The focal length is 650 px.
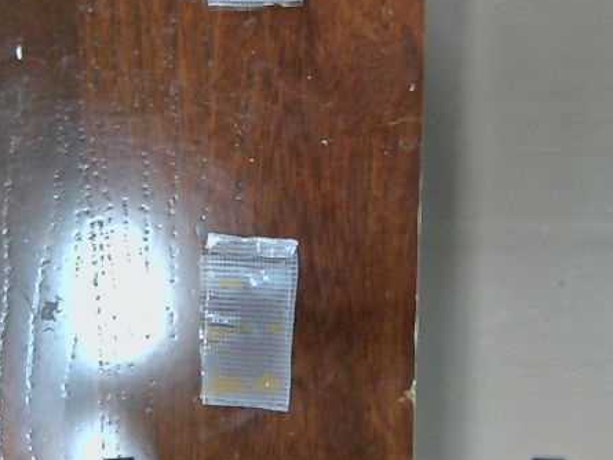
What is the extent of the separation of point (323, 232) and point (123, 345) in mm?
81

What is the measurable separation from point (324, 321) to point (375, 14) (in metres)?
0.10

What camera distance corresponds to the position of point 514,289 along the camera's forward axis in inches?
16.96

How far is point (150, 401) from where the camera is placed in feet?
0.74

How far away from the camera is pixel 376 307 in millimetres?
224

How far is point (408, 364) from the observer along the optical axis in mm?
226

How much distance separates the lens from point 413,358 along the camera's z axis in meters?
0.23

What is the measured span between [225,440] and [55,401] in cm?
6.3

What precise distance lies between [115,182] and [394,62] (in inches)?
4.01

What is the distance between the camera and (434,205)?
0.43 metres

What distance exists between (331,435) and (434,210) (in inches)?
9.00

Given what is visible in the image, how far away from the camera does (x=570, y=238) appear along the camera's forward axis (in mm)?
427

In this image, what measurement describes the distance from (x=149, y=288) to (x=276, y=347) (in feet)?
0.16

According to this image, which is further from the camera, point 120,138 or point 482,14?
point 482,14

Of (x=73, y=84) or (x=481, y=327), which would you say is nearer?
(x=73, y=84)

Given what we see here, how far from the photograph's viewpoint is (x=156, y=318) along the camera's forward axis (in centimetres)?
22.4

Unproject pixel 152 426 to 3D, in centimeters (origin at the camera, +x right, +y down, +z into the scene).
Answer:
(-5.6, 7.1, 22.8)

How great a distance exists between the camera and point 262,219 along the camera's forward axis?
22.1 cm

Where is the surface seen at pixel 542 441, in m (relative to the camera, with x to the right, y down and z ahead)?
(0.161, 0.145, 0.442)

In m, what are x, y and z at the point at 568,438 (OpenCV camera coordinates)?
(0.179, 0.143, 0.442)

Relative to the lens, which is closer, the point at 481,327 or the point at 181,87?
the point at 181,87
